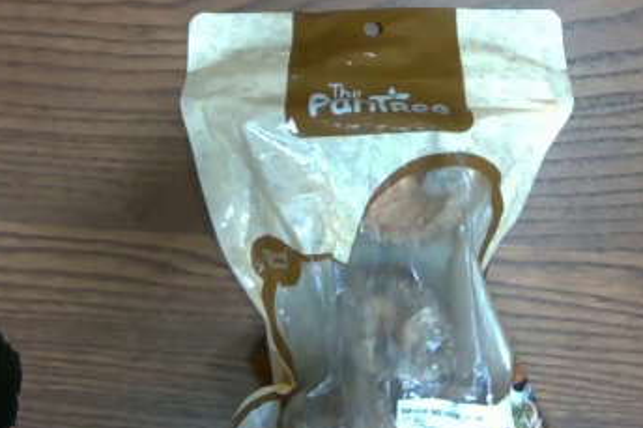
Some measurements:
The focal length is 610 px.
How far forward along the tool axis does the snack bag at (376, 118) sit relative to the gripper's fingertips (millimetres)? Just the number.
=> 138
Is the snack bag on the gripper's line, within 12 mm? Return a boolean.
=> False
